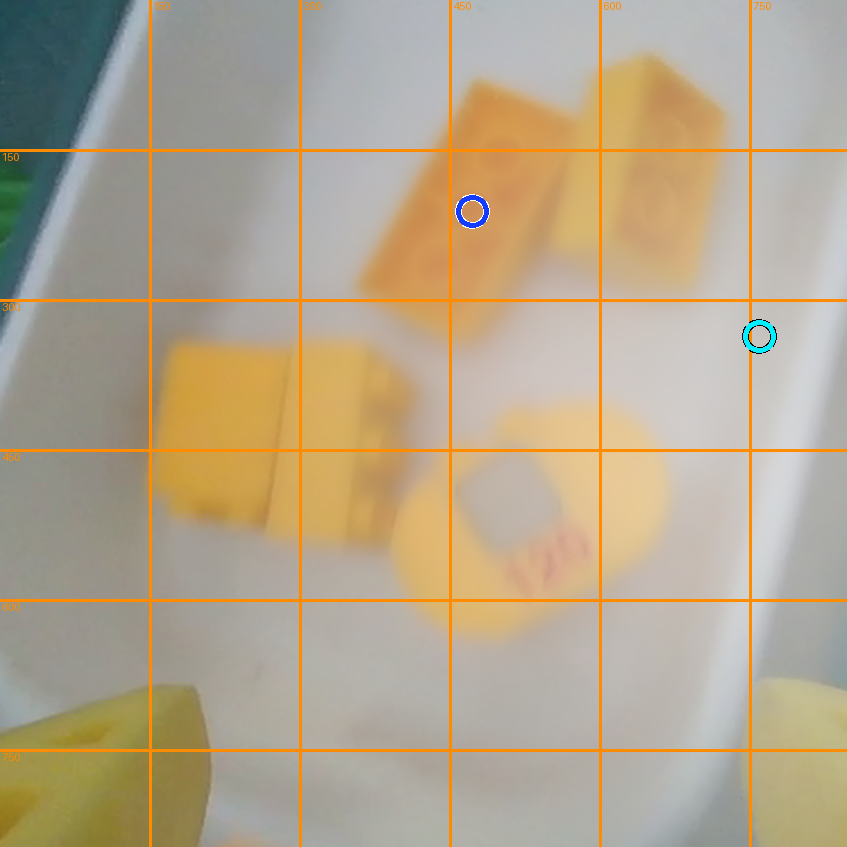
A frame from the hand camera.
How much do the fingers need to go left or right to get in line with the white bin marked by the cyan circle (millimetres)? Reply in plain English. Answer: About 70 mm right, I think.
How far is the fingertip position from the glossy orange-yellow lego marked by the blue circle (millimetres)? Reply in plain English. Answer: Close to 153 mm.
